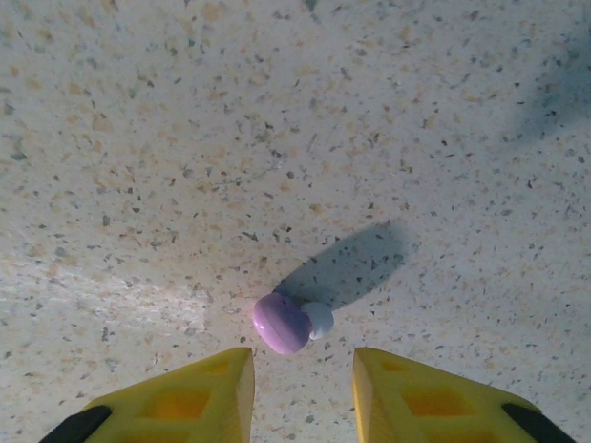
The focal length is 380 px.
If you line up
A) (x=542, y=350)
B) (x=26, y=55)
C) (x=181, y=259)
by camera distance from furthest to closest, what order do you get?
(x=542, y=350) > (x=181, y=259) > (x=26, y=55)

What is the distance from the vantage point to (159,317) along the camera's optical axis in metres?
0.119

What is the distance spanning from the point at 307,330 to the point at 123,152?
0.076 m

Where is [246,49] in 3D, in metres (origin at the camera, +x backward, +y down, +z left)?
(-0.102, -0.047, 0.013)

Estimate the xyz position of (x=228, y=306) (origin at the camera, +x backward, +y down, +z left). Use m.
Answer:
(-0.123, 0.028, 0.022)

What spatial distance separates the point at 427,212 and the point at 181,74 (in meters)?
0.089

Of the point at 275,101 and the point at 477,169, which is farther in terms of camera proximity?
the point at 477,169

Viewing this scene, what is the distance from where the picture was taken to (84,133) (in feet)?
0.326

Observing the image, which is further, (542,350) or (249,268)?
(542,350)

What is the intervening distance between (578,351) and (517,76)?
5.11 inches

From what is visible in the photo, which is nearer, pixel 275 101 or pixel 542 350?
pixel 275 101

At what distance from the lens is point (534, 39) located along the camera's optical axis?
0.389 ft

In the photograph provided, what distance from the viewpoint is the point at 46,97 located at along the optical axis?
9.5 cm

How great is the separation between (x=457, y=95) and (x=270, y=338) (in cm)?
9.7

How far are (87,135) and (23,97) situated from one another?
0.053 feet

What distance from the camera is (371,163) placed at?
4.69 inches

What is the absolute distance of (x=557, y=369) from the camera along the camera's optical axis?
168mm

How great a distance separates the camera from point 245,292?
0.403ft

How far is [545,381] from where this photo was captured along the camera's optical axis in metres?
0.169

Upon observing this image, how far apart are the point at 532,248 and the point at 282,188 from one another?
0.103 meters

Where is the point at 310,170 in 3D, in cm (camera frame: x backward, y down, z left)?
(-11.6, -1.6, -0.5)

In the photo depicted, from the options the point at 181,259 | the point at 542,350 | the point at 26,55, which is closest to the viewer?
the point at 26,55

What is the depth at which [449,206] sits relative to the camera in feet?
0.427
